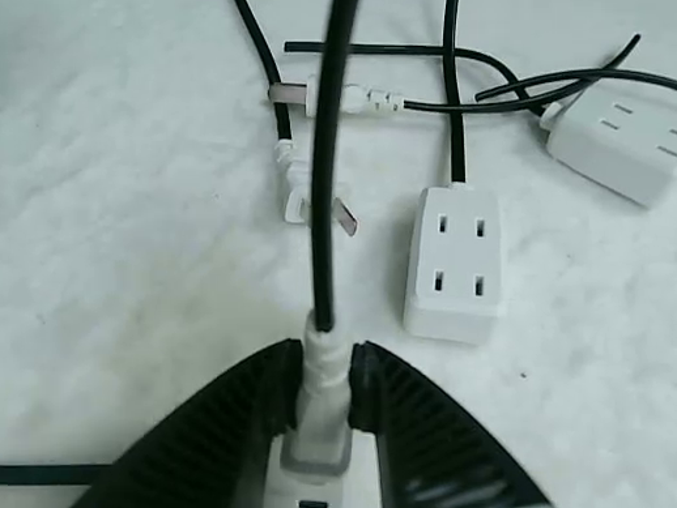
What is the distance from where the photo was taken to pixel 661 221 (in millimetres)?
220

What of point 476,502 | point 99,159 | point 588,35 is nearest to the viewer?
point 476,502

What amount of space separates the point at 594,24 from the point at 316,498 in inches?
9.96

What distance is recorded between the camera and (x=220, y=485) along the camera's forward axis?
8.7 centimetres

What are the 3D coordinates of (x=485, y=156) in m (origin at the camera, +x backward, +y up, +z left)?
(-0.236, 0.039, -0.058)

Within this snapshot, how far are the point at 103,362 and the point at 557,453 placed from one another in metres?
0.140

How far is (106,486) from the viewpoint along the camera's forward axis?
0.278 ft

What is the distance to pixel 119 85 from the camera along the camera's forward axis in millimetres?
268

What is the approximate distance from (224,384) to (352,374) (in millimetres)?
27

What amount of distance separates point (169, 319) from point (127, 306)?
0.015 meters

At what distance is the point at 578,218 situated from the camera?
22.0cm

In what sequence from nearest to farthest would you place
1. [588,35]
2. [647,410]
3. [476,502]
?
[476,502]
[647,410]
[588,35]

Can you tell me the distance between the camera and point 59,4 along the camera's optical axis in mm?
303

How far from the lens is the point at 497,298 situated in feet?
0.601

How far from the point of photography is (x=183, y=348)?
190 millimetres

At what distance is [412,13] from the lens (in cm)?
29.1

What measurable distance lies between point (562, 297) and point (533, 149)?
6.8 centimetres

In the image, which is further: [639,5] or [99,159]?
[639,5]

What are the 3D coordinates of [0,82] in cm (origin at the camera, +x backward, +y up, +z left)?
(-26.6, 7.6, 15.1)

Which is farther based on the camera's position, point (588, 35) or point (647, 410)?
point (588, 35)

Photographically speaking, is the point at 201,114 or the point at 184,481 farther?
the point at 201,114

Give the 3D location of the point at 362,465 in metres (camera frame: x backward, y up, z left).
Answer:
(-0.168, -0.060, -0.007)

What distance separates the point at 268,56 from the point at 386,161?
81 millimetres
